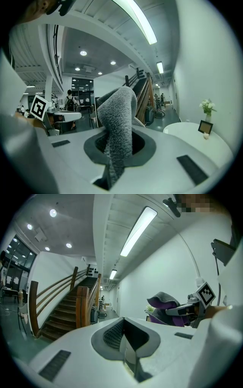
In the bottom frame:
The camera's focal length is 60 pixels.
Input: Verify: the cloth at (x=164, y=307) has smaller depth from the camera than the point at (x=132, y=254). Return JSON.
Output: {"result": true}
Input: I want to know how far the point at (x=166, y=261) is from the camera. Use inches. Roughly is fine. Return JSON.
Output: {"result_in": 31}
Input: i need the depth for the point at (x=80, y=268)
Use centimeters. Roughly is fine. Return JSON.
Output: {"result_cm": 310}
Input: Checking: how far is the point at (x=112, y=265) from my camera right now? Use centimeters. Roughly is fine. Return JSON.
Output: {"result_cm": 246}
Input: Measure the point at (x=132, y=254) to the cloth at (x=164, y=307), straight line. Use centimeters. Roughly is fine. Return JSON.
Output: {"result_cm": 199}
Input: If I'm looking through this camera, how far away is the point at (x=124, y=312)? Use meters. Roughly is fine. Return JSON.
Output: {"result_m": 2.41}
